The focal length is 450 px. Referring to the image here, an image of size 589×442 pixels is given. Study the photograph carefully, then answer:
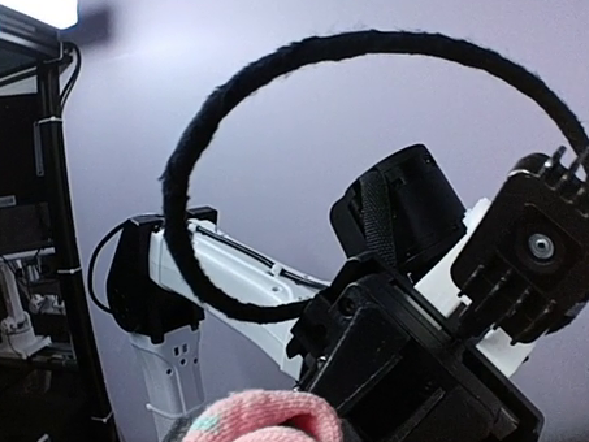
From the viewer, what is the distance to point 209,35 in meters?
0.620

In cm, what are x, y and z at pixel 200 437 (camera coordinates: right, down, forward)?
(-1.7, 4.2, 7.8)

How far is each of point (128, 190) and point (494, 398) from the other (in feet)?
2.082

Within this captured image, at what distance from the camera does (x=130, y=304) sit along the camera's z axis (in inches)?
15.96

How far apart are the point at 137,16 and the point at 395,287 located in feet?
2.115

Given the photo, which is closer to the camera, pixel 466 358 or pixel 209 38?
pixel 466 358

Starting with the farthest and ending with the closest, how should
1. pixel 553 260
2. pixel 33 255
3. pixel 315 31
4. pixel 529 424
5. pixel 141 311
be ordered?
pixel 33 255
pixel 315 31
pixel 141 311
pixel 529 424
pixel 553 260

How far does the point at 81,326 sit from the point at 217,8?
56.8 cm

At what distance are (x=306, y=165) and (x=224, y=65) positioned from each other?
0.630ft

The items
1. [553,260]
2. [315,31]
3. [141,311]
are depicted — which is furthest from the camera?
[315,31]

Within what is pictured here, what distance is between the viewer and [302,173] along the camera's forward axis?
634 millimetres

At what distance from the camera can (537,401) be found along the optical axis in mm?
621

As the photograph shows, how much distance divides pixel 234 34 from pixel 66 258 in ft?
1.479

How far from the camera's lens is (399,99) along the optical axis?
60.6cm

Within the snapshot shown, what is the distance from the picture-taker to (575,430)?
0.614m

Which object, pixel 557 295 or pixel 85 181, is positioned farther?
pixel 85 181

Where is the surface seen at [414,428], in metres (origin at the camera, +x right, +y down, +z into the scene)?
(0.043, 0.072, 0.141)

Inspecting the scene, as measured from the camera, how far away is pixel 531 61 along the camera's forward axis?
0.580 m

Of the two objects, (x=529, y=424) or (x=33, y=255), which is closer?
(x=529, y=424)

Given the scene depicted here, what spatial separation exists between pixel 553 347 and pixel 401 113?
444mm

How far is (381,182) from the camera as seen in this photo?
0.231m

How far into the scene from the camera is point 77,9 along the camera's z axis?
2.071 feet

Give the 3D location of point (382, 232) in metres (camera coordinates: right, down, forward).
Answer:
(0.047, 0.006, 0.234)
